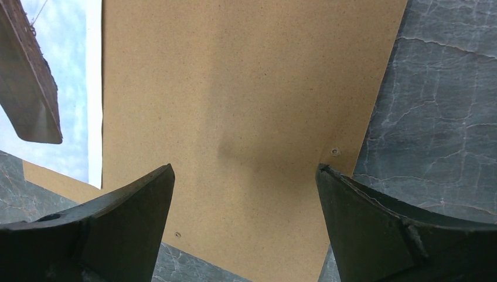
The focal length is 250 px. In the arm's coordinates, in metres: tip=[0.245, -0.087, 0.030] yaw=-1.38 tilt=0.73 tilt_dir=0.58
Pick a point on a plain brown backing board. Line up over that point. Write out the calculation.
Plain brown backing board: at (242, 79)
Spot straight below the gripper: (255, 160)
Gap right in the picture ≈ -0.008 m
Gap up in the picture ≈ 0.053 m
Picture right, in the arm's axes = (cos(yaw), sin(yaw)) = (cos(-1.38), sin(-1.38)) = (0.190, -0.982)
Picture up, in the arm's axes = (-sin(yaw), cos(yaw)) = (0.982, 0.190)
Move = gap right · picture right + gap up · picture up = -0.008 · (0.190, -0.982) + 0.053 · (0.982, 0.190) = (0.051, 0.018) m
Target = tip + move = (0.245, -0.087) + (0.051, 0.018) = (0.296, -0.069) m
Length of the move = √(0.051² + 0.018²) = 0.054 m
Lined up before the move (within 0.02 m)? 0.054 ≥ 0.02, so no
